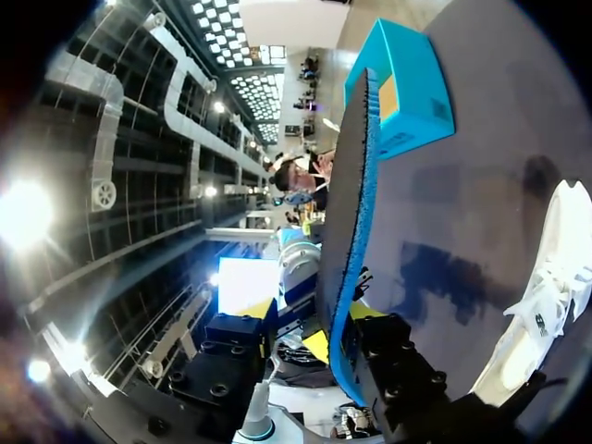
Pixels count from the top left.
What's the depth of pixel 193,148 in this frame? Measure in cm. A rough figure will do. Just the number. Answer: 547
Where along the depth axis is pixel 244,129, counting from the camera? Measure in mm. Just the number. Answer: 7424
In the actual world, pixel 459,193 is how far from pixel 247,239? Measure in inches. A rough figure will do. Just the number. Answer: 267
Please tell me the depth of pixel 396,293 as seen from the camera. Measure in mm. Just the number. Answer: 519
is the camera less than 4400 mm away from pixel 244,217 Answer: no
